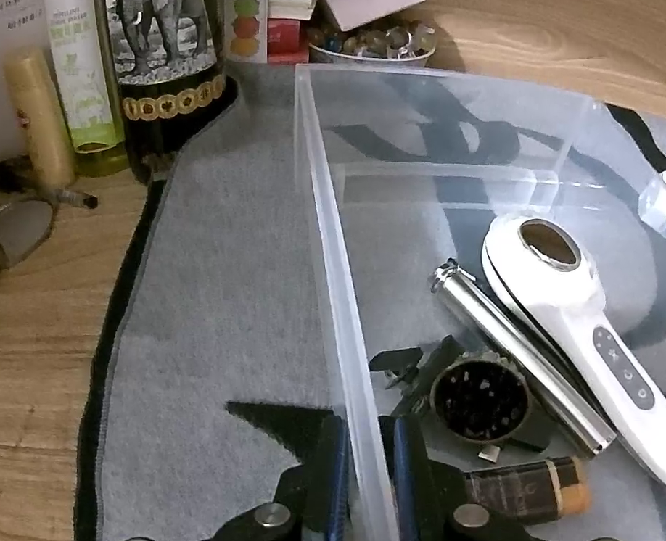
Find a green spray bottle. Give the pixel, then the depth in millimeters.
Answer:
(76, 45), 212 millimeters

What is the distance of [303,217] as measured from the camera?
0.230 metres

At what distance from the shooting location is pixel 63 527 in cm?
12.9

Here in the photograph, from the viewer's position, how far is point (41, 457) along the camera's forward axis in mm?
148

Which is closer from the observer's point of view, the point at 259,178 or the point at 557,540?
the point at 557,540

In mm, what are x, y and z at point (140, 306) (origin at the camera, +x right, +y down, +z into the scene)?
(-89, 15, 192)

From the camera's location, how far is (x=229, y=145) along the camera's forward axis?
0.258 meters

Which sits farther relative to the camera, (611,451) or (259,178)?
(259,178)

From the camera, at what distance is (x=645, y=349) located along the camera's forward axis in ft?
0.609

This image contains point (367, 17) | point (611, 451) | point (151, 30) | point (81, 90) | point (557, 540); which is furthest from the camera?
point (367, 17)

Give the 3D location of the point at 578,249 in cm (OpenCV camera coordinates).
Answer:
(10.7, -1.1, 17.6)

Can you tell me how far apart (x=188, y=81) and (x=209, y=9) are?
4.2 cm

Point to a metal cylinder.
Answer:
[519,357]

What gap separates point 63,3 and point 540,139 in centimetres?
29.0

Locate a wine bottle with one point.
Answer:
[163,16]

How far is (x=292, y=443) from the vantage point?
152 millimetres

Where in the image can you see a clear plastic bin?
(323,226)

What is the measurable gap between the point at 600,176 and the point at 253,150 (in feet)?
0.663

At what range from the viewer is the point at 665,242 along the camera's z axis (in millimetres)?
172

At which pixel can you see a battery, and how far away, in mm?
[533,487], 127 mm

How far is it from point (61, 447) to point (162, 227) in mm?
120

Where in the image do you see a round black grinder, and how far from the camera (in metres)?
(479, 404), 0.147 metres

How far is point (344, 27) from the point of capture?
1.000 ft
